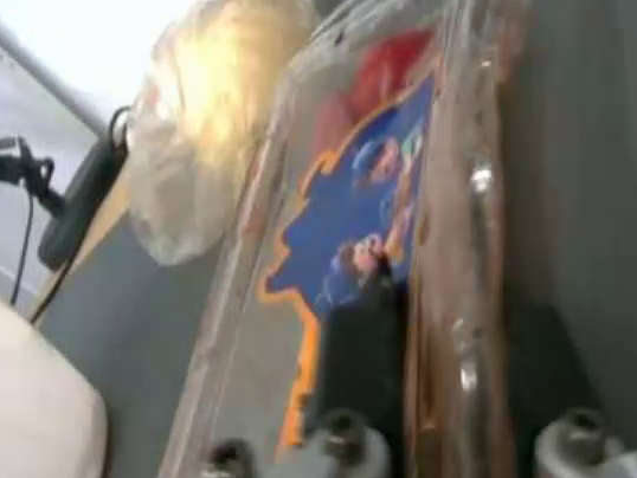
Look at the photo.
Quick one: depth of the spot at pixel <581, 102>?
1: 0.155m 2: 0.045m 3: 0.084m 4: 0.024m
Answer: 1
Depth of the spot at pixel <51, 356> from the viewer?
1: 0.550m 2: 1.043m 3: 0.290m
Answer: 3
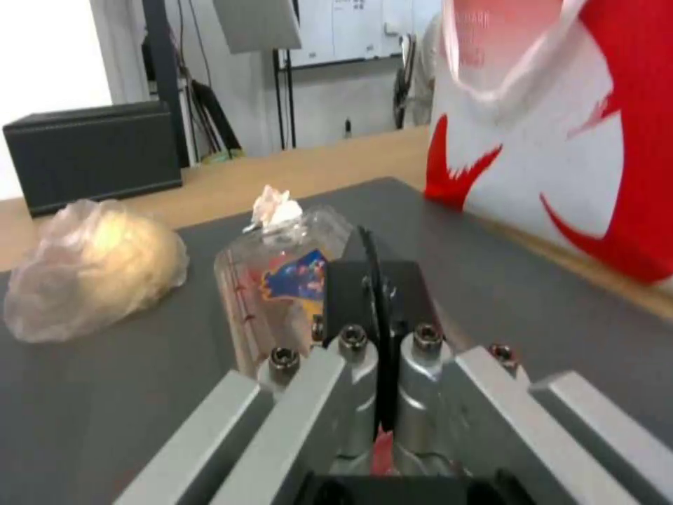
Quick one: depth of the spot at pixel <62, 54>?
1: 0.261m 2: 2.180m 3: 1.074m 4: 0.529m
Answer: 4
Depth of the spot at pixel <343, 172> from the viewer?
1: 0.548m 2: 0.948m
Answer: 1
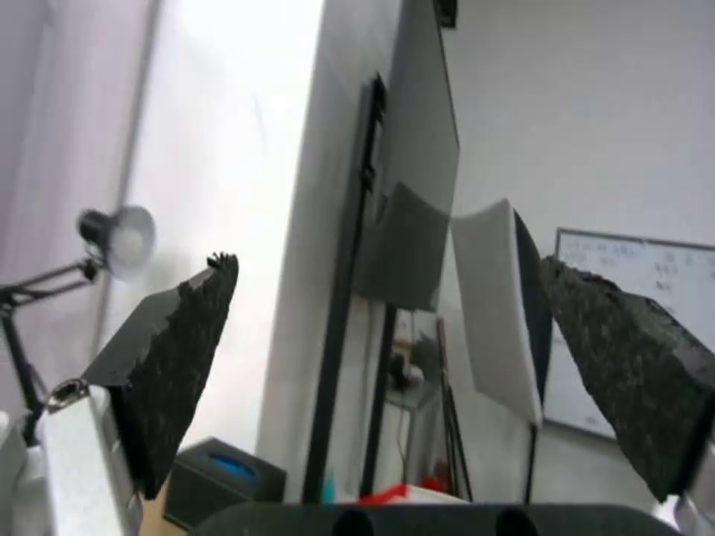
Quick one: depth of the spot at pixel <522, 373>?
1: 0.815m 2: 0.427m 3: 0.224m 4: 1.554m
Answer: 4
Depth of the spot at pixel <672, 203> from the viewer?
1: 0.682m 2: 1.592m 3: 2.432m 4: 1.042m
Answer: 3
